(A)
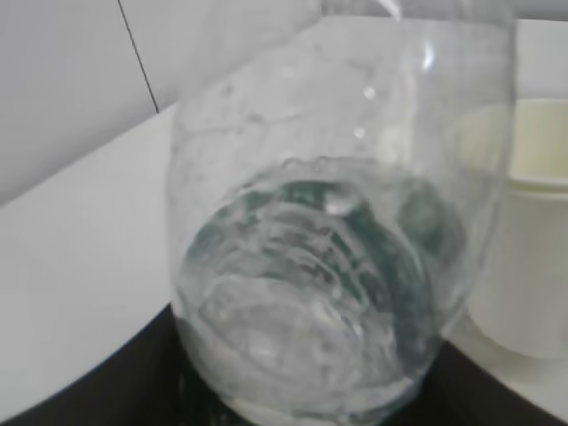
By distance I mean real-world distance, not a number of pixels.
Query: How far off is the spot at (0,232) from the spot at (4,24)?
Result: 148 mm
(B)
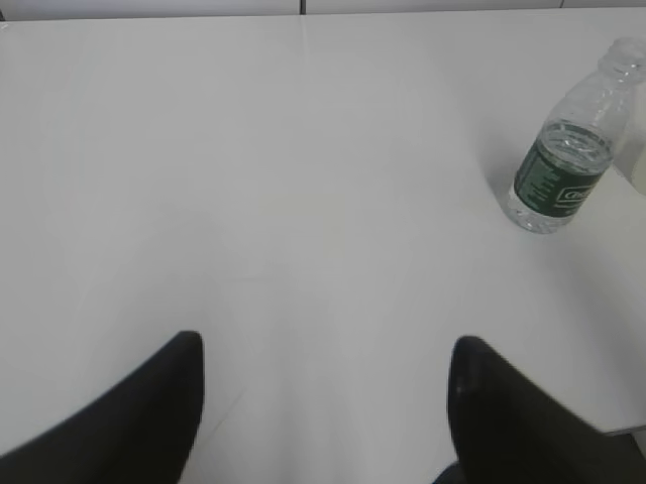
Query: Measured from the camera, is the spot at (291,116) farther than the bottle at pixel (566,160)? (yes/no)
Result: yes
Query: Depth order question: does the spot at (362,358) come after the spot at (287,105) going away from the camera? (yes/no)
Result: no
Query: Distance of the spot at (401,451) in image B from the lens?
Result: 294 mm
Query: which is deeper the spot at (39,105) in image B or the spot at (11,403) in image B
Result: the spot at (39,105) in image B
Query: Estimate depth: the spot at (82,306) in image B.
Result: 349 mm
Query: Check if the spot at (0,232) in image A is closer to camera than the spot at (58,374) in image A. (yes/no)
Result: no
